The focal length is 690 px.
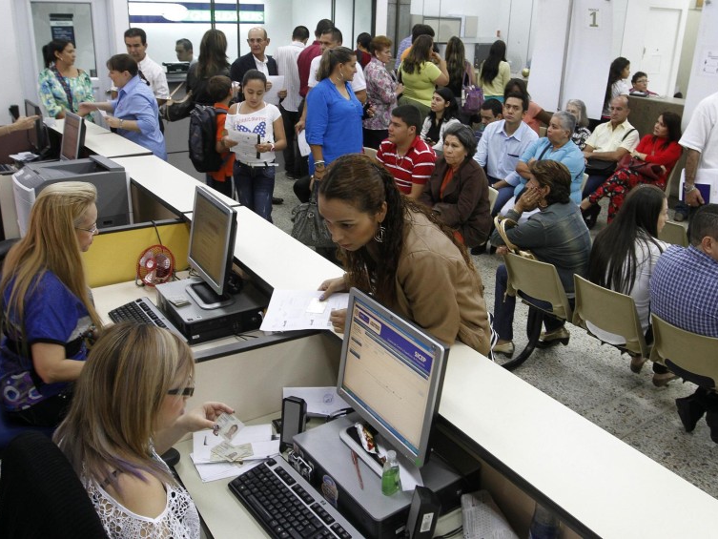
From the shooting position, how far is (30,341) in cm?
226

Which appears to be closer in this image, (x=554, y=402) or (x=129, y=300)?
(x=554, y=402)

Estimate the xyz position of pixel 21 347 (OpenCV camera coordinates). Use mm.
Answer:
(-1127, 261, 2315)

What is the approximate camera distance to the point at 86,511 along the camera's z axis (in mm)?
1204

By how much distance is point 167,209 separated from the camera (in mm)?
3592

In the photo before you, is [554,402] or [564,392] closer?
[554,402]

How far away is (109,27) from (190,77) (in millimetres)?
1414

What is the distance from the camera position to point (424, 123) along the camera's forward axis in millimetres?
6921

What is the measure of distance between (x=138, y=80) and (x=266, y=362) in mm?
3633

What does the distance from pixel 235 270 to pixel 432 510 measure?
157 centimetres

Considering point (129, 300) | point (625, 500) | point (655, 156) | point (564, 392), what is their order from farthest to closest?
point (655, 156) → point (564, 392) → point (129, 300) → point (625, 500)

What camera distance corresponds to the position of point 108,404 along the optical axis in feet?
5.00

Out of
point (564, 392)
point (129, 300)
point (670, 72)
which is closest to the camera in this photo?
point (129, 300)

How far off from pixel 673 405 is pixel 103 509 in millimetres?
3086

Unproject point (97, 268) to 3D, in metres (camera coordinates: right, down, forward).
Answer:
(-1.23, 0.00, 3.25)

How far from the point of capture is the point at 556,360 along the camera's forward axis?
4123 mm

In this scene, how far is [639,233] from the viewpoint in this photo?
342cm

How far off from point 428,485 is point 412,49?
613 centimetres

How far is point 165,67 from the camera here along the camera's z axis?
8.29 meters

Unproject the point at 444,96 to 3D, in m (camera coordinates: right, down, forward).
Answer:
(0.80, -1.61, 6.47)

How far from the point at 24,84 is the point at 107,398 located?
6.44 metres

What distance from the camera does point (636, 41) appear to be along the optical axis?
34.7 feet

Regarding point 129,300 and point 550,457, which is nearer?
point 550,457
